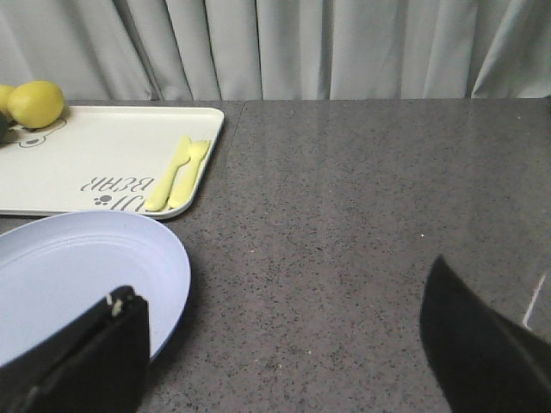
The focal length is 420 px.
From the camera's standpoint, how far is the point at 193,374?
322 millimetres

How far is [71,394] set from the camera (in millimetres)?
79

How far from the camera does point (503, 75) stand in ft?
2.225

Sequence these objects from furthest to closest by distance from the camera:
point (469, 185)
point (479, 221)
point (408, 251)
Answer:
point (469, 185), point (479, 221), point (408, 251)

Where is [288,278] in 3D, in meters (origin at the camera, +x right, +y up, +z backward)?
(0.015, -0.076, -0.394)

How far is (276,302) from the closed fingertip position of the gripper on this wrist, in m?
0.264

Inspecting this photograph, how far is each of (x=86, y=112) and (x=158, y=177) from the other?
245mm

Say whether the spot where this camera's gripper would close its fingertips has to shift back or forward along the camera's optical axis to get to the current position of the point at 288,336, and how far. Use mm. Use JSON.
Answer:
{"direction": "forward", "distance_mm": 228}

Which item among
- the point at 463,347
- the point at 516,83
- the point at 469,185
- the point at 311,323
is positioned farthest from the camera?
the point at 516,83

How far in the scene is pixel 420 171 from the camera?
0.528m

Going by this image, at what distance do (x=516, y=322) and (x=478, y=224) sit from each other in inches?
4.85

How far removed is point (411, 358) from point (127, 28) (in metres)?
0.602

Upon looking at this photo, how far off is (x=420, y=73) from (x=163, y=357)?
0.567 metres

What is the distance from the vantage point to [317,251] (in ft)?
1.380

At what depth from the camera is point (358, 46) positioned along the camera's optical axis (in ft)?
2.145

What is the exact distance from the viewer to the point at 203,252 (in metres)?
0.428

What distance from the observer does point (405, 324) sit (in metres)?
0.350

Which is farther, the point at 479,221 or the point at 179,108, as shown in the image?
the point at 179,108

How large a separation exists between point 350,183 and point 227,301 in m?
0.221

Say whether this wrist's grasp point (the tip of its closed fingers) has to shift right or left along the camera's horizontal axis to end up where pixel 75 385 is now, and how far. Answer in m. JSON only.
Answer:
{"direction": "left", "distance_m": 0.040}

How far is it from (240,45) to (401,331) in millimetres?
495

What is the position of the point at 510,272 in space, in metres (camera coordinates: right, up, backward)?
(0.218, -0.069, -0.391)

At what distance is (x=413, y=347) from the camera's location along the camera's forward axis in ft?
1.092

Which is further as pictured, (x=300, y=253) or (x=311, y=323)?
(x=300, y=253)

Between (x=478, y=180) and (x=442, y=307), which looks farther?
(x=478, y=180)

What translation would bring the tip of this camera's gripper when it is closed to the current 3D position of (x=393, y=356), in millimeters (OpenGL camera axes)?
(89, -91, -211)

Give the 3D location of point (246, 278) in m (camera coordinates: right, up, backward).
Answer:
(-0.024, -0.077, -0.396)
